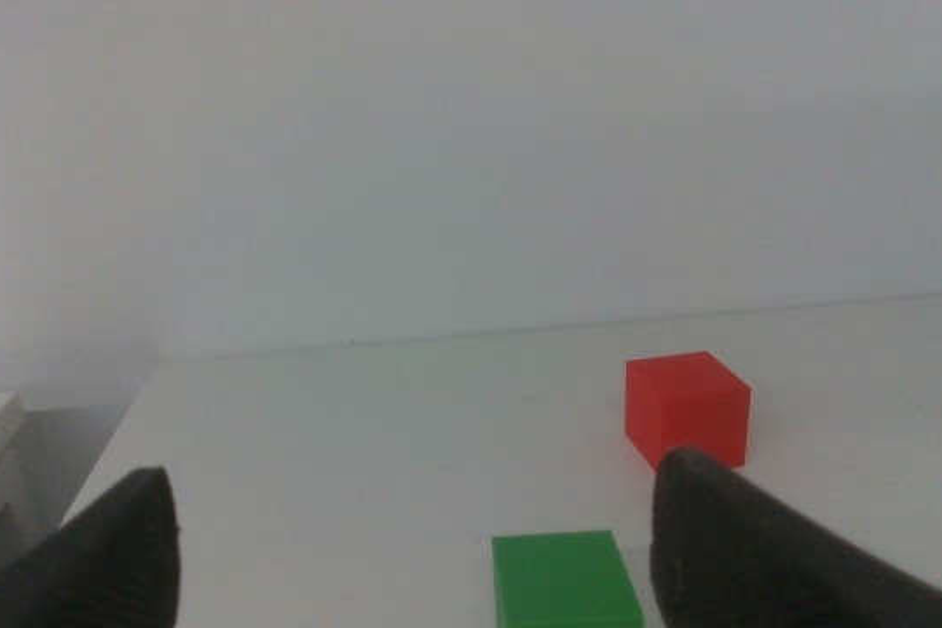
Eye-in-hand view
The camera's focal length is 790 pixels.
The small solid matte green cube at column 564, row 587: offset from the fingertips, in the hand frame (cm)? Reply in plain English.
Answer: For the jaws to reach the small solid matte green cube at column 564, row 587, they need to travel 6.1 cm to the right, 14.2 cm down and 14.6 cm forward.
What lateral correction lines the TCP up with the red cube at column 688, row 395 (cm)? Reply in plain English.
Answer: The off-center distance of the red cube at column 688, row 395 from the gripper centerline is 15.8 cm to the right.
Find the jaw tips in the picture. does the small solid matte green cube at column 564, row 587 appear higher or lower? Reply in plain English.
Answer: The small solid matte green cube at column 564, row 587 is lower in the picture.
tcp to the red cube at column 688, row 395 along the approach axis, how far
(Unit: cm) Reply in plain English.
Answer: Along the tool axis, the red cube at column 688, row 395 sits beyond the tool tip by 28.9 cm.
